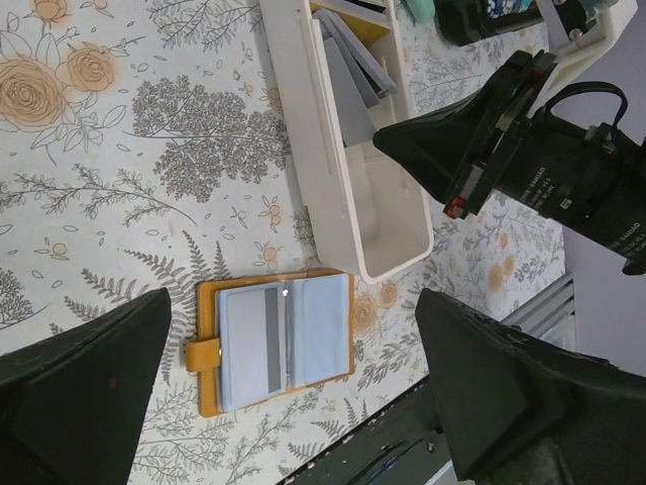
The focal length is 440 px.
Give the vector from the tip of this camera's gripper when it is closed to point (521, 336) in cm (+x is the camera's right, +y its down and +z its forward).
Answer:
(5.5, 0.1, -4.7)

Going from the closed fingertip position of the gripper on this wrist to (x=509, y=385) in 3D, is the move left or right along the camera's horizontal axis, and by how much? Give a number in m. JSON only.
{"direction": "right", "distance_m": 0.046}

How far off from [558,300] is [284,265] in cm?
57.8

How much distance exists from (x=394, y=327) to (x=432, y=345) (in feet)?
1.107

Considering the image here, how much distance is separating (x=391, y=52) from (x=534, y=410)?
0.346 m

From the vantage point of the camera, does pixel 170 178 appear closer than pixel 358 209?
Yes

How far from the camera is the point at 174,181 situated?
0.304 m

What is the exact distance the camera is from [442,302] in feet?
0.426

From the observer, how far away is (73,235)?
26.2 cm

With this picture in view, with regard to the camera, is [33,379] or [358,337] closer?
[33,379]

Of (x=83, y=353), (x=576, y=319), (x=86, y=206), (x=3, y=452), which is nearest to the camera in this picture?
(x=3, y=452)

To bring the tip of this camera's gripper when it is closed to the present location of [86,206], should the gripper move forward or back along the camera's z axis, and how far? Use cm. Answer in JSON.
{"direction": "forward", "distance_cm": 11.8}

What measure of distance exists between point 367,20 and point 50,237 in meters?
0.277

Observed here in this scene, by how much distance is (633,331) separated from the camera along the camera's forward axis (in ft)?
2.428

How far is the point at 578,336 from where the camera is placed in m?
0.805

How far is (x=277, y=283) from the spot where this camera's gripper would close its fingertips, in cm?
20.7

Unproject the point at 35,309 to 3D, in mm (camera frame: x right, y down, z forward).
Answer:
(-173, 40, 250)

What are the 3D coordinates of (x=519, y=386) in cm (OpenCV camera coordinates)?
(3.8, 2.8, 8.4)

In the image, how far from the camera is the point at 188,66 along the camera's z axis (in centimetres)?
30.9

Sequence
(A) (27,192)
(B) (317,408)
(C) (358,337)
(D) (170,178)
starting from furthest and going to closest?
1. (C) (358,337)
2. (B) (317,408)
3. (D) (170,178)
4. (A) (27,192)

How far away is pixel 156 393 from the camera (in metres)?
0.301

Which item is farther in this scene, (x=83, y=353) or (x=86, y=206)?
(x=86, y=206)

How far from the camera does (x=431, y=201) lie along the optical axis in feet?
1.662

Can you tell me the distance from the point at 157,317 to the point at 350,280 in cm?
28.6

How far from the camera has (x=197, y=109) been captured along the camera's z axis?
314mm

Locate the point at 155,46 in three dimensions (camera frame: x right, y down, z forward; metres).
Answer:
(-0.115, -0.134, 0.293)

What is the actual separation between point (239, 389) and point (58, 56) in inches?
10.12
